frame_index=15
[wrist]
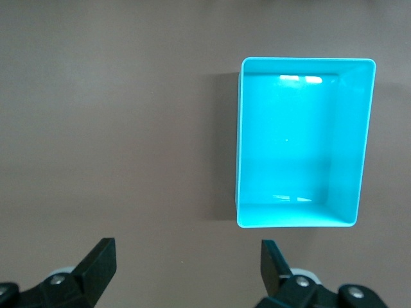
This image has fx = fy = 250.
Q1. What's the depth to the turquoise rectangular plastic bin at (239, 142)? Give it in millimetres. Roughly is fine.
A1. 460

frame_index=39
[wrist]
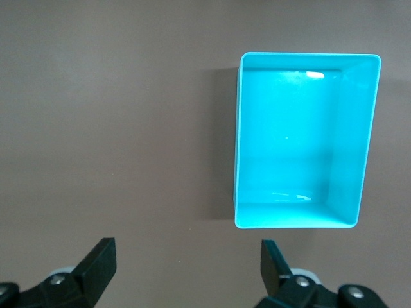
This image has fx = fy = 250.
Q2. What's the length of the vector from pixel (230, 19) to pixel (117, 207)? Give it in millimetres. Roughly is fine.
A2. 470

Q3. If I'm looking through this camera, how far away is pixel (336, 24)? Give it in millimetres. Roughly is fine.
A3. 495

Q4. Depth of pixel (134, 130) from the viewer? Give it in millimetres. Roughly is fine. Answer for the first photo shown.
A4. 548

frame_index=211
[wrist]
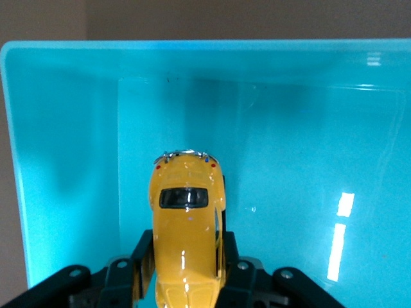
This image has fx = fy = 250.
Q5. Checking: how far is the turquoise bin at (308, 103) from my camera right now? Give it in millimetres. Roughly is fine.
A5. 190

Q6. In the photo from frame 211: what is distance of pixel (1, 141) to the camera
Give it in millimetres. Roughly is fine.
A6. 347

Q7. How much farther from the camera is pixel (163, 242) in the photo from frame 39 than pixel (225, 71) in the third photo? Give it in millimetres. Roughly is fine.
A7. 416

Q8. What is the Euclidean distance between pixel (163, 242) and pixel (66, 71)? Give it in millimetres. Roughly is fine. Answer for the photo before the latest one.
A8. 430

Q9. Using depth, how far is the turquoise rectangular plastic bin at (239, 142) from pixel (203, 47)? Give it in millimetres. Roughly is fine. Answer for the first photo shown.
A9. 222

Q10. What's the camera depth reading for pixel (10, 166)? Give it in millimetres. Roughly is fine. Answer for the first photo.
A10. 557

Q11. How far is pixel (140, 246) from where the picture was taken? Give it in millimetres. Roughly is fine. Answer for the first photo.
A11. 600

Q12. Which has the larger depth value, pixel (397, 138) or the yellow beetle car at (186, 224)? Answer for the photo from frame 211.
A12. pixel (397, 138)

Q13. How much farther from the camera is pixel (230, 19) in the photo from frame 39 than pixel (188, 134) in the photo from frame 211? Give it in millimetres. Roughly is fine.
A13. 256

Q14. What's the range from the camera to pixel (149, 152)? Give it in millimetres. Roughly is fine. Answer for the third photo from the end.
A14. 557

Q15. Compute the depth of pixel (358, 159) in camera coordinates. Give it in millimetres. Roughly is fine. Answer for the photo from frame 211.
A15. 186

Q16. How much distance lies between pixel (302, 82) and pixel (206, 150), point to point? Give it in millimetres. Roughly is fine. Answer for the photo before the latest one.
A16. 247

